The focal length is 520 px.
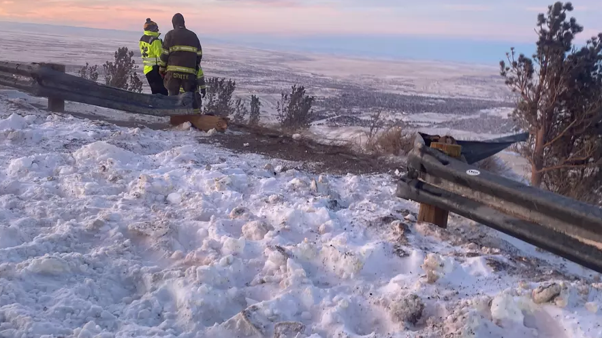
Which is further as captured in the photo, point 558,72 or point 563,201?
point 558,72

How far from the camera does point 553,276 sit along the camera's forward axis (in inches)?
136

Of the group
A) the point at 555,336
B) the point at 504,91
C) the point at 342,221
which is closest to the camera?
the point at 555,336

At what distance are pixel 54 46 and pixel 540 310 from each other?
2491 inches

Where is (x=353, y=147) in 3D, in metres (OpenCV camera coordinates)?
(0.80, -0.32, 7.98)

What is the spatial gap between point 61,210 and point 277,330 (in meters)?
2.18

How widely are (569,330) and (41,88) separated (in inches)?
337

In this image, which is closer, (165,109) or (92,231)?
(92,231)

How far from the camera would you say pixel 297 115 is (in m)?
20.2

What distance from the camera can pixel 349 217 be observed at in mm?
4338

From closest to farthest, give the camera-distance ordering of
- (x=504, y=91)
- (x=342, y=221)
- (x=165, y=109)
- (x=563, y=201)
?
1. (x=563, y=201)
2. (x=342, y=221)
3. (x=165, y=109)
4. (x=504, y=91)

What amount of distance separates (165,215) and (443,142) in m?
2.37

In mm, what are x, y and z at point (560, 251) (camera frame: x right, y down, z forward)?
(1675, 535, 3372)

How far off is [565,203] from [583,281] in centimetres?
50

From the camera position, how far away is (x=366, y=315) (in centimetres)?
295

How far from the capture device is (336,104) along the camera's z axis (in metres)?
36.0

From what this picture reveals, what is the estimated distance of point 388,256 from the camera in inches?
140

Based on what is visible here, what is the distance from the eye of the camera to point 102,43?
71.4 meters

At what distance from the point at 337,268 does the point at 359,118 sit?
88.0ft

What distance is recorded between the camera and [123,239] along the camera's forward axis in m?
3.66

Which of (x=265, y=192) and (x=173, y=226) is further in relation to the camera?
(x=265, y=192)

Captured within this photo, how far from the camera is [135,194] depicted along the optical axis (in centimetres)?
445

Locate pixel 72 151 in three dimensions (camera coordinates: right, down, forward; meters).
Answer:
(-2.50, -0.19, 5.74)
